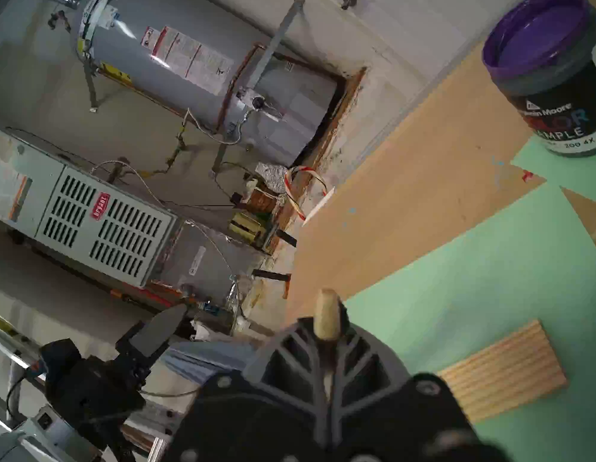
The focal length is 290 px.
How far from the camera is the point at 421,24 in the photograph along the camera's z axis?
44.56 inches

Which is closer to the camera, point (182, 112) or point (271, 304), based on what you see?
point (271, 304)

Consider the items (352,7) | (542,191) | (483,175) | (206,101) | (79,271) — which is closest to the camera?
(542,191)

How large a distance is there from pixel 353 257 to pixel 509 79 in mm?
230

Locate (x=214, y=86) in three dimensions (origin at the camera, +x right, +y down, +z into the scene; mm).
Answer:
(-421, -725, 1444)

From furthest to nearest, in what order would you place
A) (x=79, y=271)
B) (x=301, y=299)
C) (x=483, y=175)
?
(x=79, y=271) > (x=301, y=299) > (x=483, y=175)

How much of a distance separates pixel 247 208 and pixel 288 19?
1.002m

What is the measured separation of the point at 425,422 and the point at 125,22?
185.0cm

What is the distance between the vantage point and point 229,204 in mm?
2097

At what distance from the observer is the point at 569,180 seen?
14.4 cm

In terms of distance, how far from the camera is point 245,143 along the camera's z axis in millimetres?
1670

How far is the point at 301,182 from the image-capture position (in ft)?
4.821

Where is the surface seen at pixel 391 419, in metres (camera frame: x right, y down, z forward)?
(0.021, 0.043, 0.060)

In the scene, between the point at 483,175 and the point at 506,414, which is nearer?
the point at 506,414

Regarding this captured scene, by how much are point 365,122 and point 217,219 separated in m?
1.135

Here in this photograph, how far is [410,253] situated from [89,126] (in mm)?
2221

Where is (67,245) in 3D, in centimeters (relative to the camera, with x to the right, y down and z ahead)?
(-96.9, 5.1, 114.8)

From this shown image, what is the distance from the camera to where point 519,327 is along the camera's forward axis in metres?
0.135

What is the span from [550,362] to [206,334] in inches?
56.78

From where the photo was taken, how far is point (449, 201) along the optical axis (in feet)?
0.764

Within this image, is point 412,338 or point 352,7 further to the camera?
point 352,7

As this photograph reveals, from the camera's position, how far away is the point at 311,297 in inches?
14.57

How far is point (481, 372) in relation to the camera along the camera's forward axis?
0.458 feet
